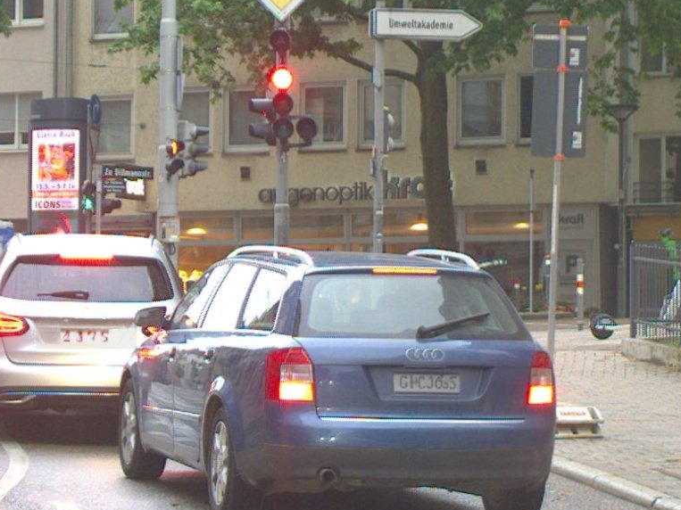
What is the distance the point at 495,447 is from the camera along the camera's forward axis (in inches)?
610

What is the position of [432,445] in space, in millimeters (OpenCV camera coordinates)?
(458, 945, 15275)

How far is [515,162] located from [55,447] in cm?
4704

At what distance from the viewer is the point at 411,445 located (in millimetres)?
15216

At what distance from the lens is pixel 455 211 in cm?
6031

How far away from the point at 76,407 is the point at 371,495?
565 cm

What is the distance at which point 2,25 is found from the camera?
74334mm

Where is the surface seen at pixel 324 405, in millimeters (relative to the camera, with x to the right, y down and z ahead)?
(-80, 737, 15133)

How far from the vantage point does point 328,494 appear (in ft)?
51.2

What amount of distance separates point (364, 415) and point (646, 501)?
11.0 feet

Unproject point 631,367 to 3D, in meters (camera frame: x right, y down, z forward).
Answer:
(2.82, 1.09, 29.77)

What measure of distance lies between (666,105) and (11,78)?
651 inches

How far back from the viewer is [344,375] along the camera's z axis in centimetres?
1526

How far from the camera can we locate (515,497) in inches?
638

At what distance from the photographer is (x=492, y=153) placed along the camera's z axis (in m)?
68.0

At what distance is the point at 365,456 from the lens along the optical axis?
15.2 meters
